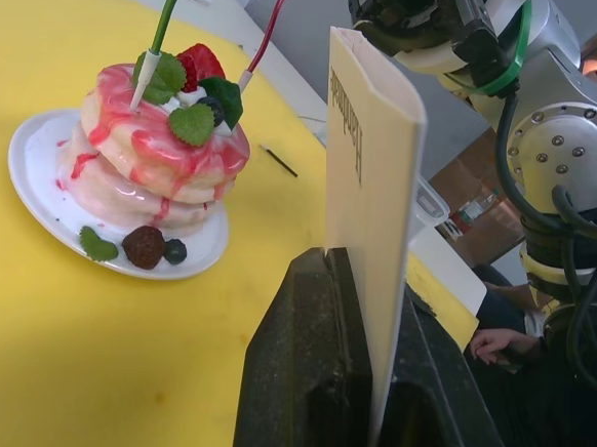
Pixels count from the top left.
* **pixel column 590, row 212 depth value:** 24 centimetres.
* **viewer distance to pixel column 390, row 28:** 19 centimetres.
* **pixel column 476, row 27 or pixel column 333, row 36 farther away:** Pixel column 476, row 27.
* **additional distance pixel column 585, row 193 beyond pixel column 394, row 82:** 17 centimetres.
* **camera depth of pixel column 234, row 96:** 19 centimetres.
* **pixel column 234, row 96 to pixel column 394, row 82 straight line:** 14 centimetres.
